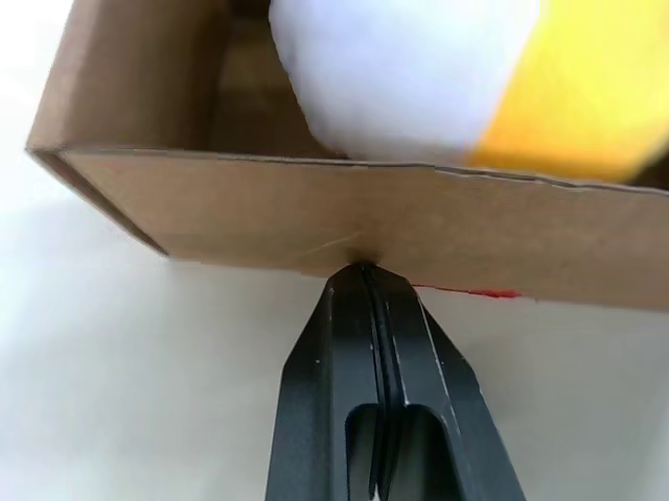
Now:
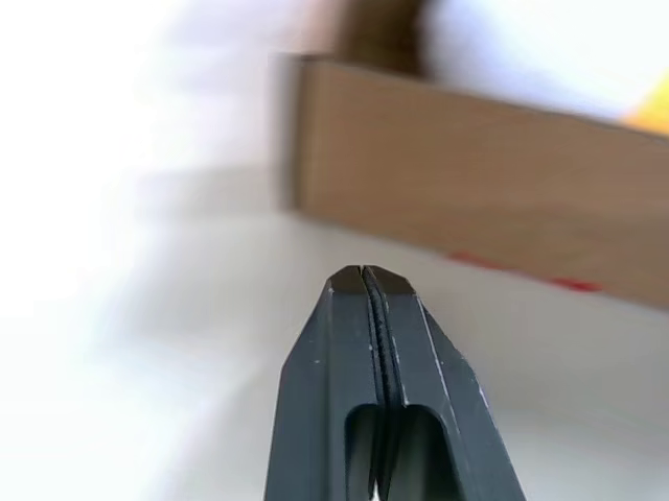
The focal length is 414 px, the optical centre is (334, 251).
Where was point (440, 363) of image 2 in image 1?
on the gripper
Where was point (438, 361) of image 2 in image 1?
on the gripper
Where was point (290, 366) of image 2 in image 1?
on the gripper
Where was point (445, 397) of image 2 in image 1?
on the gripper
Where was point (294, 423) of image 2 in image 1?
on the gripper
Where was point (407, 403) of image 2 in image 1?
on the gripper
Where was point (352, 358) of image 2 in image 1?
on the gripper
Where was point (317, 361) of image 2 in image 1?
on the gripper
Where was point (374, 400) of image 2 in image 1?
on the gripper
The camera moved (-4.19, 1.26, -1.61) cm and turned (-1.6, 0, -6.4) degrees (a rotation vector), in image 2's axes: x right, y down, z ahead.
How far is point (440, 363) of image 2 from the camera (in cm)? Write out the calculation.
In image 1: it moves with the camera, so can't triangulate
Estimated depth ≈ 6.3 cm
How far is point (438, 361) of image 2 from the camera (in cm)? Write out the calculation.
In image 1: it moves with the camera, so can't triangulate
Estimated depth ≈ 6.3 cm
